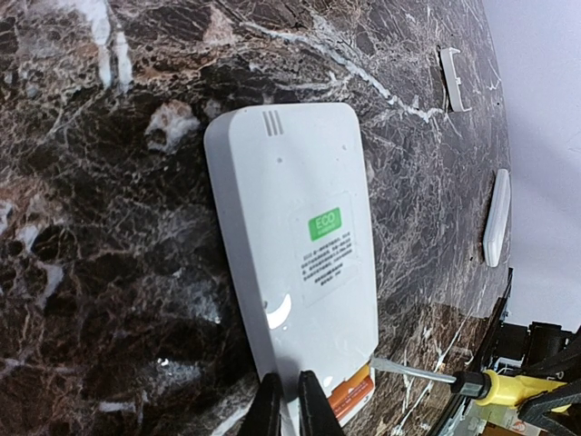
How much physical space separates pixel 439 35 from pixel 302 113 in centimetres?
22.3

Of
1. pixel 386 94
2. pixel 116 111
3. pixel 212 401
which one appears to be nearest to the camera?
pixel 116 111

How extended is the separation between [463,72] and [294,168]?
283mm

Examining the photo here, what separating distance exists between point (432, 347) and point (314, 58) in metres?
0.232

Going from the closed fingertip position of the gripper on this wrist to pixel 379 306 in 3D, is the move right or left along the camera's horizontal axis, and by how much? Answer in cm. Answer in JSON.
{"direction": "right", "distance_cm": 4.8}

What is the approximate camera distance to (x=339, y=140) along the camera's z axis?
0.097m

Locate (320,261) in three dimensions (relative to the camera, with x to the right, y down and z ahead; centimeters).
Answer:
(1.2, 1.3, 9.5)

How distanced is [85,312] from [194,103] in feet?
0.210

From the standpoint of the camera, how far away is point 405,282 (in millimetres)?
174

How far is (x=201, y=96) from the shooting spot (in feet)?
0.276

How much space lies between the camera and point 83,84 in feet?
0.202

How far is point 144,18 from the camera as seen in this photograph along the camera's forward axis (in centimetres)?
6.9

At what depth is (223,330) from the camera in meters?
0.094

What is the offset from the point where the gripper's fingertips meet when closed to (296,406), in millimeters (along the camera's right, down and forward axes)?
(2, 11, 2)

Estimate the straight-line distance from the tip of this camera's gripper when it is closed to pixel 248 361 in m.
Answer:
0.017

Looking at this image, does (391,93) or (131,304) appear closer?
(131,304)

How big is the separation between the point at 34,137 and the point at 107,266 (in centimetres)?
3.7

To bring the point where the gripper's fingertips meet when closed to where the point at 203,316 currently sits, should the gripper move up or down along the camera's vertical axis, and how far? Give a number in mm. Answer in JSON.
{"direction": "up", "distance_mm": 25}

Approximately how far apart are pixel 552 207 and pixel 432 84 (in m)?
0.528

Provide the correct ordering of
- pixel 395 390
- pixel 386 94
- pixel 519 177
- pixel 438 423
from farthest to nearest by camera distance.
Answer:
pixel 519 177, pixel 438 423, pixel 395 390, pixel 386 94

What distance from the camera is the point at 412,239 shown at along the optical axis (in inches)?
6.96

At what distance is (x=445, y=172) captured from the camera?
0.695 ft

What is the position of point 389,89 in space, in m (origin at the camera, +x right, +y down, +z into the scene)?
(0.058, -0.070, 0.153)

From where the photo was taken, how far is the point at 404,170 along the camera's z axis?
16.5 cm

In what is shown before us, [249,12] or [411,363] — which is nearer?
[249,12]

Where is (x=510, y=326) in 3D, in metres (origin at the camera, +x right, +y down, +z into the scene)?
(0.397, 0.187, 0.420)

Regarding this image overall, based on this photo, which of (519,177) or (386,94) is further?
(519,177)
